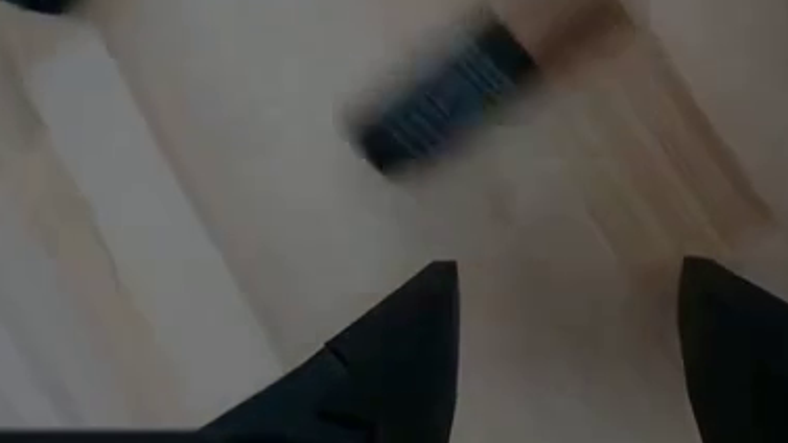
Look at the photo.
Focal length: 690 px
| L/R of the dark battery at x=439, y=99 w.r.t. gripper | left |
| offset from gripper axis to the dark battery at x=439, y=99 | 1.9 cm left; 2.4 cm up |
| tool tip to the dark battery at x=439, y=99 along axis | 2.3 cm |
